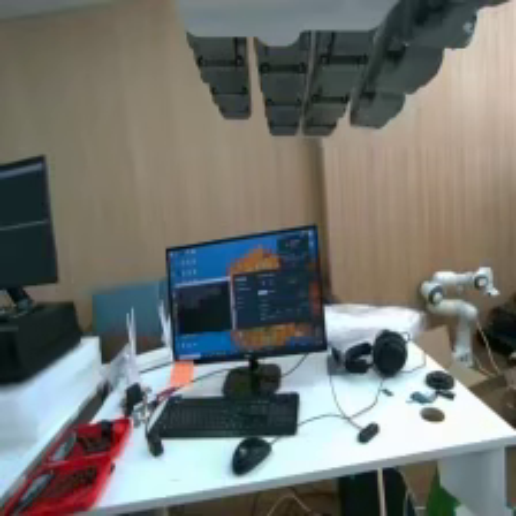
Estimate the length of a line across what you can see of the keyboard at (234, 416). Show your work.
Physical size ~ 43.1 cm
Edges: (157, 419), (295, 414)
Apparent size = sqrt((295 - 157)**2 + (419 - 414)**2) = 138 px
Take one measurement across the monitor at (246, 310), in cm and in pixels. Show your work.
Physical size ~ 53.0 cm
Edges: (171, 317), (320, 305)
Apparent size = sqrt((320 - 171)**2 + (317 - 305)**2) = 149 px
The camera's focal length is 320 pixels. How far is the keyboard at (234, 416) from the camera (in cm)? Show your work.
Distance = focal length * physical size / apparent size = 320 * 43.1 / 138 = 99.9 cm
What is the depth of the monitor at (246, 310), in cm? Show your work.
Distance = focal length * physical size / apparent size = 320 * 53.0 / 149 = 113.8 cm
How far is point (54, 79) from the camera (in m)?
2.552
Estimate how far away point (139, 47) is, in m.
2.545
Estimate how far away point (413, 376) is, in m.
1.016
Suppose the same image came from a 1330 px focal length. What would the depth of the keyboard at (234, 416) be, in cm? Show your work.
Distance = focal length * physical size / apparent size = 1330 * 43.1 / 138 = 415.4 cm
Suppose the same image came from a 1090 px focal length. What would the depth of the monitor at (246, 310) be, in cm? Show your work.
Distance = focal length * physical size / apparent size = 1090 * 53.0 / 149 = 387.7 cm
